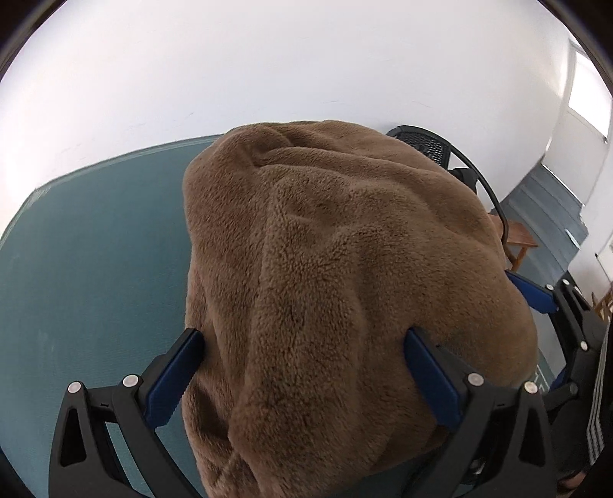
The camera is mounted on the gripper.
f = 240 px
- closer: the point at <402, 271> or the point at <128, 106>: point at <402, 271>
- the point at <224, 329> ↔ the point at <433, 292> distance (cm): 9.3
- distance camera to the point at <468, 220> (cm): 11.8
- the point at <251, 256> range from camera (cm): 9.2
